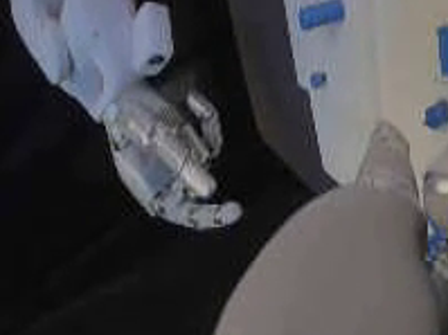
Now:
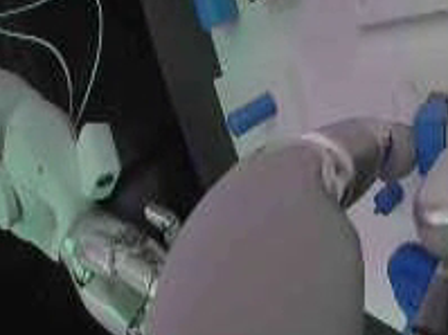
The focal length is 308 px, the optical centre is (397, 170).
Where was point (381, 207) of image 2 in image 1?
[429, 121]
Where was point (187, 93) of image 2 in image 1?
out of view
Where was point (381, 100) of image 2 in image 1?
out of view
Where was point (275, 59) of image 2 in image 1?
out of view
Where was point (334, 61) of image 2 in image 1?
out of view
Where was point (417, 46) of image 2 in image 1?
out of view
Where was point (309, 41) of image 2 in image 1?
out of view
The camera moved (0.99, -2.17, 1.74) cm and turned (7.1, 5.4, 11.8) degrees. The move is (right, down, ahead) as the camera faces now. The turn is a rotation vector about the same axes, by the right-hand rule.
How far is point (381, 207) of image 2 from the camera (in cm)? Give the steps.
In image 1: (429, 121)
Lens distortion: too large to triangulate
Estimated depth ~ 18.8 cm
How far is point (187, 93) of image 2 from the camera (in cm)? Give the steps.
In image 1: out of view, so can't triangulate
Estimated depth ~ 38.5 cm
